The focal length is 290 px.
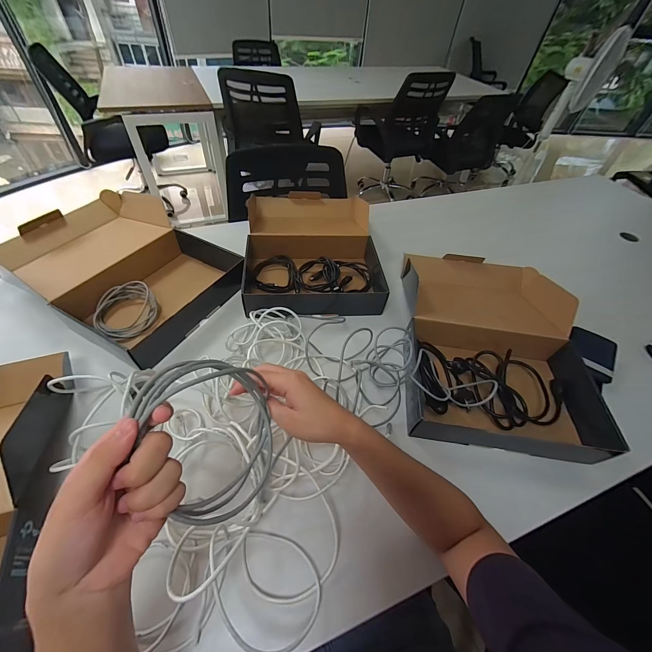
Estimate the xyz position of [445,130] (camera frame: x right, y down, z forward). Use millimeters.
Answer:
(890, -1457, 2260)

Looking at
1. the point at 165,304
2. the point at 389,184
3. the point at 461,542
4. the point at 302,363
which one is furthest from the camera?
the point at 389,184

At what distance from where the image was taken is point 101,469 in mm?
193

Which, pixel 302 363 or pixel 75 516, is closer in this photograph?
pixel 75 516

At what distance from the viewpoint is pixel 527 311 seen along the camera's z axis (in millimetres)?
755

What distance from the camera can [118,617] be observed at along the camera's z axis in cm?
22.3

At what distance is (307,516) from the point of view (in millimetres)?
450

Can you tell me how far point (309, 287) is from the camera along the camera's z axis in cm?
74.4

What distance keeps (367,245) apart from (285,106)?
127.8 centimetres

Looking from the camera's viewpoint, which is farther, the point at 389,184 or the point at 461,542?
the point at 389,184

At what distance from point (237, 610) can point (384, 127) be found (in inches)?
100.81

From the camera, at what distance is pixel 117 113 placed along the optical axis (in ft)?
5.685

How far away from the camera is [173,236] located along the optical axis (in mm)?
789

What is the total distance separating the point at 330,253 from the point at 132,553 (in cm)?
79.4

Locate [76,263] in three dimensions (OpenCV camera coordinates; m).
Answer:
(-0.574, -0.144, 0.666)

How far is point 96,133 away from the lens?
175.3 centimetres

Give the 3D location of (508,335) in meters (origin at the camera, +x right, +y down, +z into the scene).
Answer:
(0.413, 0.022, 0.675)

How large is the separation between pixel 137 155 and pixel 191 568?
215.7 cm

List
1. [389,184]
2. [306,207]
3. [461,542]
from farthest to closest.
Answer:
[389,184], [306,207], [461,542]

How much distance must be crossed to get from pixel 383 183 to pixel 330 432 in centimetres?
275.5

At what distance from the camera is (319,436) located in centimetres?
32.3

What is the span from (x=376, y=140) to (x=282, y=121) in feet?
2.752
